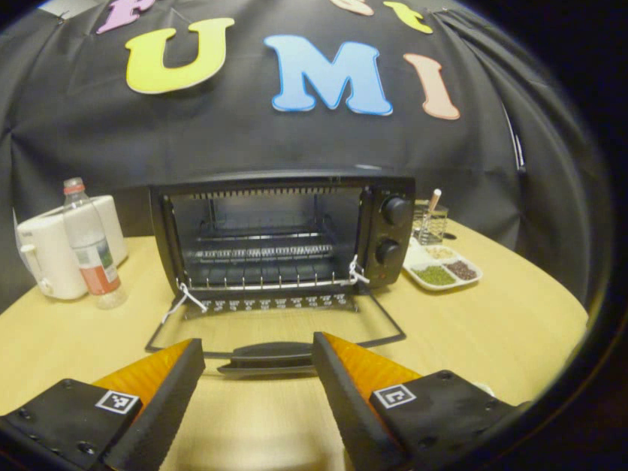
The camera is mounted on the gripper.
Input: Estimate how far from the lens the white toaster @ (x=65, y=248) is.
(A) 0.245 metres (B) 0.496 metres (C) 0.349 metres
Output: A
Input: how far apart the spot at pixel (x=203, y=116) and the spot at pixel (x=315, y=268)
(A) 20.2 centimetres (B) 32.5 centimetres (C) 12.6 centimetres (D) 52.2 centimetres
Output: D
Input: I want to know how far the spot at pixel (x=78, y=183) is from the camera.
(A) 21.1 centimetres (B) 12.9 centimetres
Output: A
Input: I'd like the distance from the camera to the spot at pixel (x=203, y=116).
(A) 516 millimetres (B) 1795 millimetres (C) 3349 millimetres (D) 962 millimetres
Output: A
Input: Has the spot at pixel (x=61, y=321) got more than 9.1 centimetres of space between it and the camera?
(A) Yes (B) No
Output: A
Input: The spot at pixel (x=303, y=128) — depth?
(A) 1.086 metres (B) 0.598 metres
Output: B
